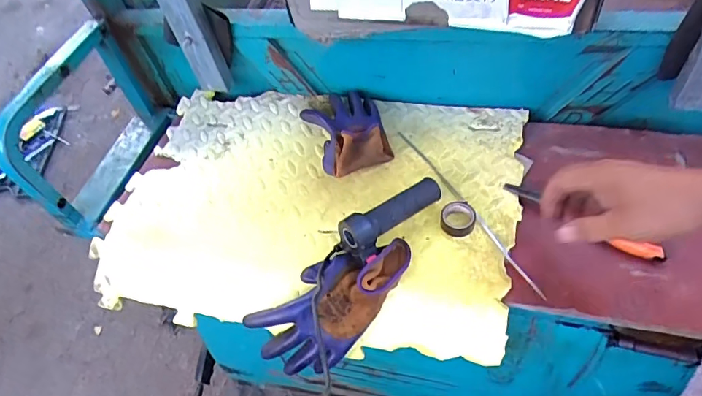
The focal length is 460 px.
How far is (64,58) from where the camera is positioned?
2.222ft

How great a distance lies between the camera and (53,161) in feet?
5.999

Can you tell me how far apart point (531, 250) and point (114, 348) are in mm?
1251

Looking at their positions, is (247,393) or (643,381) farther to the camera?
(247,393)

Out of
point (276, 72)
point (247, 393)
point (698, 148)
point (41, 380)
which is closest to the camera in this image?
point (698, 148)

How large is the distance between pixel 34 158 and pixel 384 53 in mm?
1760

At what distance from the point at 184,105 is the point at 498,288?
616 millimetres

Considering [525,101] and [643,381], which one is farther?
[525,101]

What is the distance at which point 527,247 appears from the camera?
589 mm

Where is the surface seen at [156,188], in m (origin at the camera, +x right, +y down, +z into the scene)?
(-0.303, -0.015, 0.720)

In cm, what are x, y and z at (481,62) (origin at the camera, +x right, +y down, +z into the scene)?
(18.7, -19.4, 66.1)

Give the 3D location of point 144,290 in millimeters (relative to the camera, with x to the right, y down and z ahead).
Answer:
(-292, 131, 652)

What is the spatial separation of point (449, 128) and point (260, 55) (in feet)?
1.051

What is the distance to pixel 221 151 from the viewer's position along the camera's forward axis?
74.0 cm

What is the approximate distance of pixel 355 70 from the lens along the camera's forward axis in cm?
71.5

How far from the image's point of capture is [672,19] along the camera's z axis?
1.820ft

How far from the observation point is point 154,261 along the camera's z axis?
2.165 feet

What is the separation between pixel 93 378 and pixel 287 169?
1019 millimetres

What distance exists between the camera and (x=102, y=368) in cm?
131.3

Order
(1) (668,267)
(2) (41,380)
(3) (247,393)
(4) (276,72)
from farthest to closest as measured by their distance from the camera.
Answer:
(2) (41,380)
(3) (247,393)
(4) (276,72)
(1) (668,267)

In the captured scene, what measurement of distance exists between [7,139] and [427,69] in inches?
23.21

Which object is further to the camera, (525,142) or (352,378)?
(352,378)

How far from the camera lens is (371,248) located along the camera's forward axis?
56.1 centimetres
